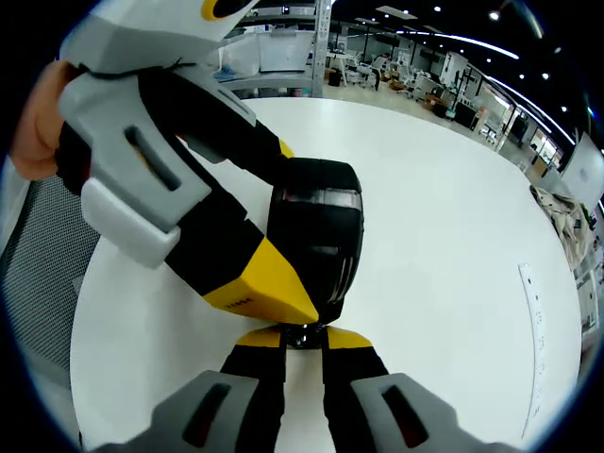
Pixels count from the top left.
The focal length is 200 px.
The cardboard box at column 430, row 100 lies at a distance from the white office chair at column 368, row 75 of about 1.398 metres.
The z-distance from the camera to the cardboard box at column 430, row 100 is 2.773 metres.
